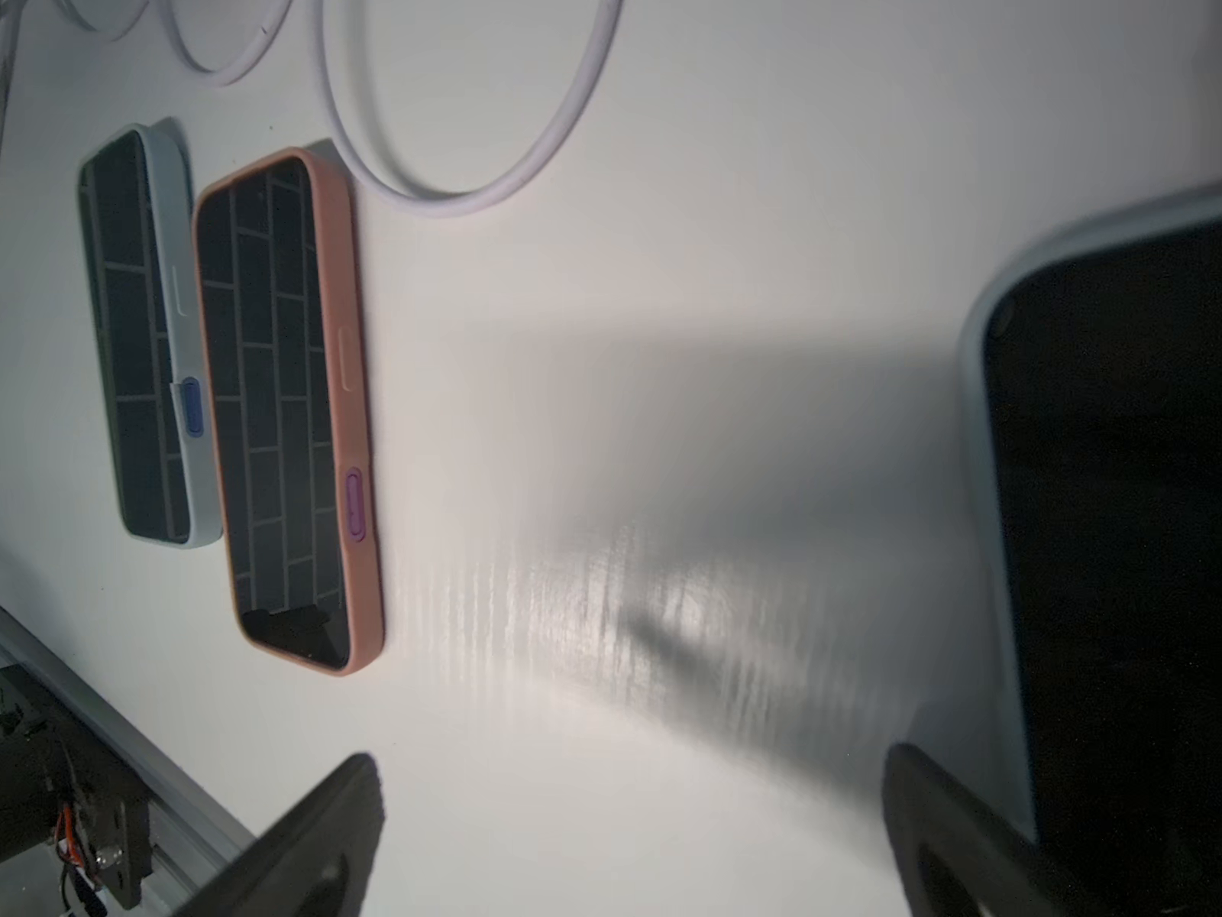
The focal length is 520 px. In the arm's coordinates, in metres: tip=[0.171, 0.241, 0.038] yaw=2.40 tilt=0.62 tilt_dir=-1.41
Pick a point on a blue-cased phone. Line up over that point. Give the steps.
Blue-cased phone: at (1146, 515)
Spot straight below the gripper: (678, 698)
Gap right in the image ≈ 0.074 m
Gap up in the image ≈ 0.048 m
Image right, in the arm's axes = (cos(yaw), sin(yaw)) = (cos(2.40), sin(2.40)) = (-0.737, 0.675)
Image up, in the arm's axes = (-sin(yaw), cos(yaw)) = (-0.675, -0.737)
Move = gap right · image right + gap up · image up = 0.074 · (-0.737, 0.675) + 0.048 · (-0.675, -0.737) = (-0.087, 0.015) m
New position = tip + move = (0.171, 0.241) + (-0.087, 0.015) = (0.084, 0.256) m
Distance to move = √((-0.087)² + 0.015²) = 0.088 m
Already lined up (within 0.02 m)? 0.088 ≥ 0.02, so no
